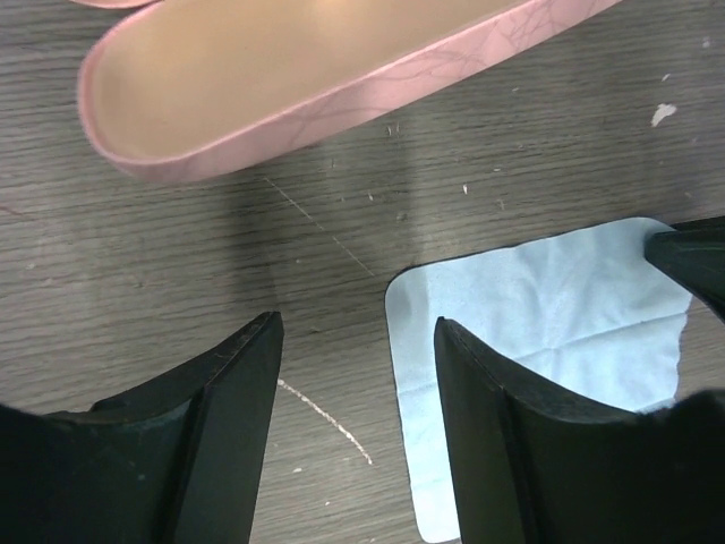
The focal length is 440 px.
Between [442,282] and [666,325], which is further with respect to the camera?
[666,325]

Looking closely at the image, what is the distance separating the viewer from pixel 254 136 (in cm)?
8.8

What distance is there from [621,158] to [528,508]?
14.7 centimetres

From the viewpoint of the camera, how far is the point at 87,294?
0.460 feet

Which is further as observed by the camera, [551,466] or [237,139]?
[237,139]

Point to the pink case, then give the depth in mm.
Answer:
(284, 69), 105 mm

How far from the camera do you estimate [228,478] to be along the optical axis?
0.09 meters

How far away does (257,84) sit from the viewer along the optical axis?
10.3cm

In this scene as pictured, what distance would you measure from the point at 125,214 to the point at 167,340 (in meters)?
0.04

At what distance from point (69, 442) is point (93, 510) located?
0.041 ft

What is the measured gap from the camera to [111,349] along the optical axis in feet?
0.48

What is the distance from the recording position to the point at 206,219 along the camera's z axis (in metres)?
0.14

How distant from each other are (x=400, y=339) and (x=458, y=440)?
0.06m

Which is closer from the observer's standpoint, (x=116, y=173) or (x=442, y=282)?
(x=116, y=173)

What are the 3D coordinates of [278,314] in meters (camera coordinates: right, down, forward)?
(-0.028, 0.014, 0.148)

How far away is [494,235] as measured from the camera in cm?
16.6

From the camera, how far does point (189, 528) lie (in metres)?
0.08

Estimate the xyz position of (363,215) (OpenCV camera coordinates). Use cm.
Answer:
(0.0, -2.0, 15.3)
